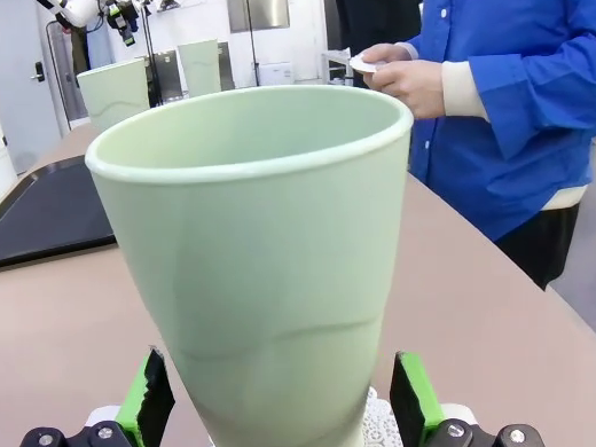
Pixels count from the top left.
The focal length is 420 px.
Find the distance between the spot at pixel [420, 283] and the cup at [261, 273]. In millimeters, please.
around 242 mm

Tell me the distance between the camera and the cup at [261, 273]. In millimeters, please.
around 73 mm

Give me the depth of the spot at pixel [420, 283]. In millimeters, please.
around 293 mm

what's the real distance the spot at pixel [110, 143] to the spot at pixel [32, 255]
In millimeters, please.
around 351 mm

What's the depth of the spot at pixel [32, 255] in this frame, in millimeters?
around 364 mm

